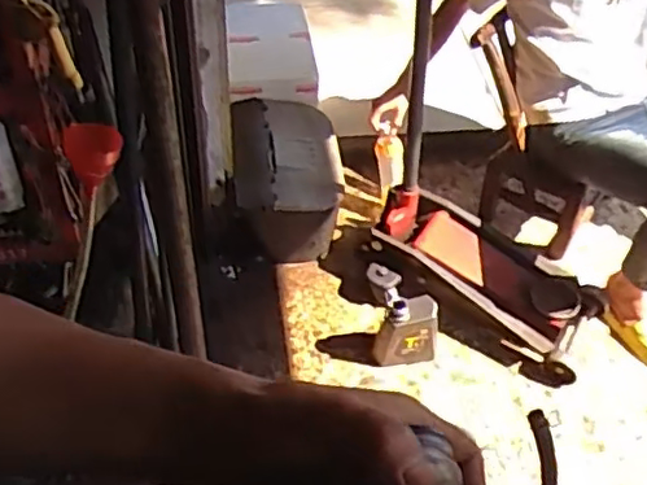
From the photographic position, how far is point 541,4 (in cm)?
156.2

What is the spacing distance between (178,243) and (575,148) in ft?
2.812

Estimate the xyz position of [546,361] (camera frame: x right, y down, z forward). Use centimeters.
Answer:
(47.0, 25.0, 158.8)

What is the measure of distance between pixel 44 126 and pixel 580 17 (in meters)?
1.088

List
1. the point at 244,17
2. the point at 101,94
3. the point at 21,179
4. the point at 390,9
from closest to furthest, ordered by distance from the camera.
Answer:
the point at 21,179 < the point at 101,94 < the point at 244,17 < the point at 390,9

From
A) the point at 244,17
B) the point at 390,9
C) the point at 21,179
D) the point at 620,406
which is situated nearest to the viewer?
the point at 21,179

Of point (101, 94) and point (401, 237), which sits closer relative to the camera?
point (101, 94)

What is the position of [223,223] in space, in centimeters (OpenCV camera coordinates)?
(-22.5, -4.2, 171.2)

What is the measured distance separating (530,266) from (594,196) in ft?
1.121

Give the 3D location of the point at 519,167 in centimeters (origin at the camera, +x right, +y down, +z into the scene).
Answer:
(45.1, -17.2, 173.4)

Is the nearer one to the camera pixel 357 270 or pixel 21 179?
pixel 21 179

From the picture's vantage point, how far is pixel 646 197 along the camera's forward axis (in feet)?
4.748

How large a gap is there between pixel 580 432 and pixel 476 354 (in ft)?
0.864

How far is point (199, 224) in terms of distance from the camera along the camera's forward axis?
171.4 centimetres

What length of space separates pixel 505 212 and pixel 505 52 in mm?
400

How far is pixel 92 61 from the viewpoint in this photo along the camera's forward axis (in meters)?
1.318

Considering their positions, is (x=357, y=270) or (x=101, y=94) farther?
(x=357, y=270)

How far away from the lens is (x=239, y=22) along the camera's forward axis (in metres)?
1.892

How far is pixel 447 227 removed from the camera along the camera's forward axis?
1.687 m

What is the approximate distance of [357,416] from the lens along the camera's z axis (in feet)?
1.000

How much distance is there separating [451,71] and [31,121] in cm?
119.2

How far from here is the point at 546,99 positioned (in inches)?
64.58

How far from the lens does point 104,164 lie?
3.516 feet
